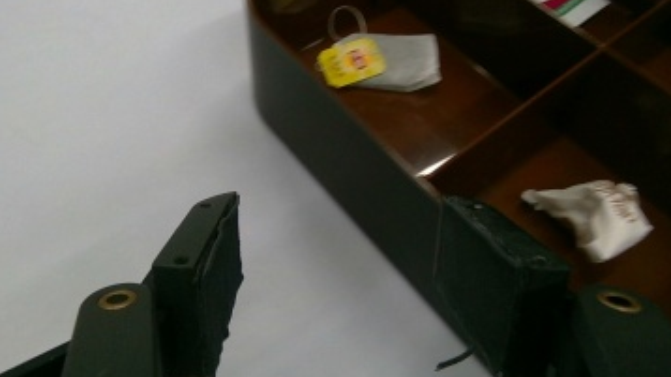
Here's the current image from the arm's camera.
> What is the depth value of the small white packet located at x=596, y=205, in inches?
about 6.5 inches
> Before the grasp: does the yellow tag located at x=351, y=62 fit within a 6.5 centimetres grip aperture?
yes
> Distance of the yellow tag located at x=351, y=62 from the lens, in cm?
about 22.4 centimetres
